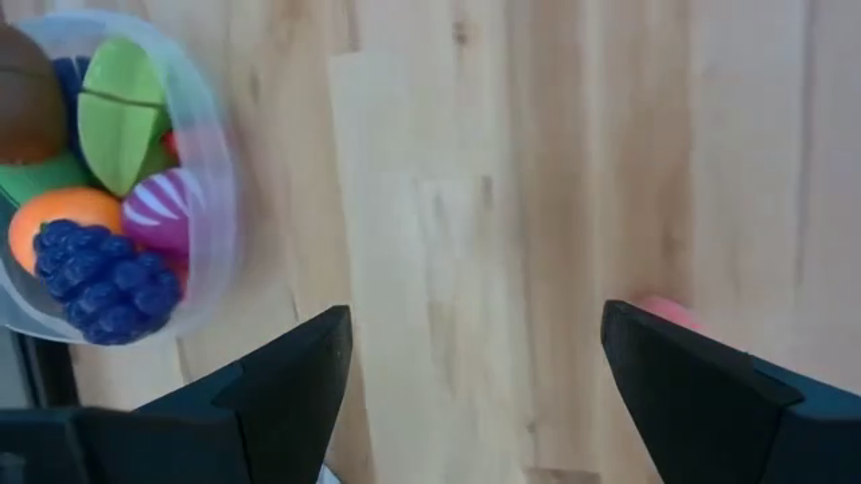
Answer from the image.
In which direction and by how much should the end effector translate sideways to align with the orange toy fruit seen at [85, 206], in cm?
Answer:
left by 18.4 centimetres
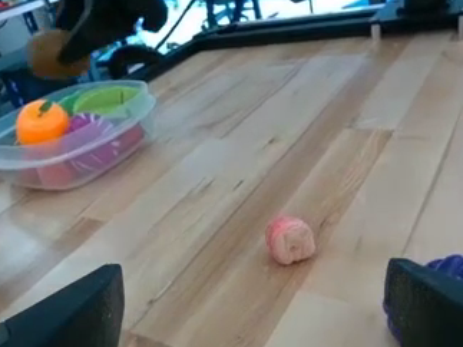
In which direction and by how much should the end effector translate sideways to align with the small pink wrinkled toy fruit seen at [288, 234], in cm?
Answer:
right by 3.4 centimetres
